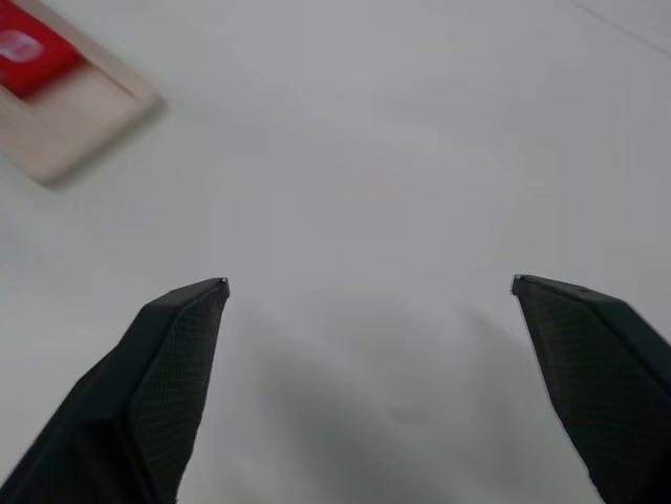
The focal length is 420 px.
which farther the point at (114, 166) vs the point at (321, 392): the point at (114, 166)
line length the point at (166, 303) to the point at (321, 392): 0.062m
the point at (612, 347) z distance from camera: 0.067m
more distant of the point at (44, 100) / the point at (576, 290): the point at (44, 100)
the point at (146, 337) camera range: 0.067m
the point at (166, 303) camera distance: 0.076m
